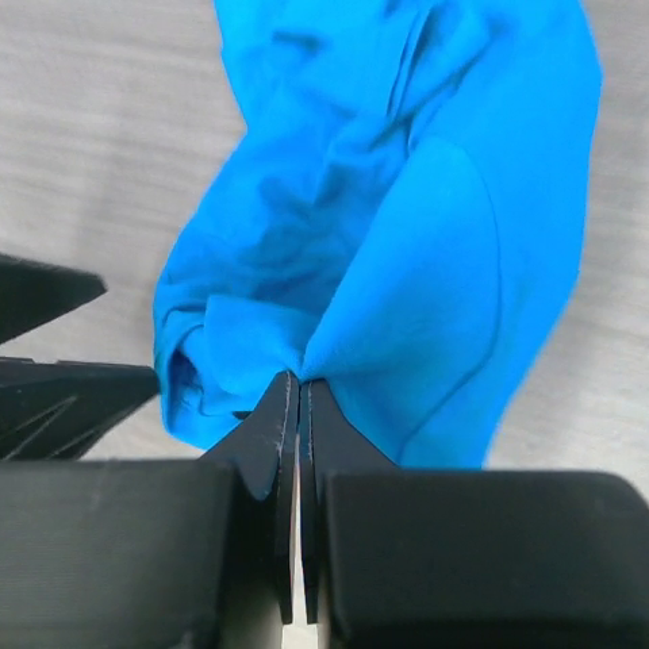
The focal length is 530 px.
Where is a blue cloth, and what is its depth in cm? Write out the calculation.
Position in the image: (406, 131)
Opposite edges: (199, 208), (581, 240)
Apparent span = √((581 − 199)² + (240 − 208)²) = 383 px
Physical span ≈ 19.9 cm
Distance = focal length × physical span / apparent span = 530 × 19.9 / 383 = 27.5 cm
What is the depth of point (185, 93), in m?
0.335
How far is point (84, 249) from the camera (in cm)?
35.5
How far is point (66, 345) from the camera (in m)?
0.356
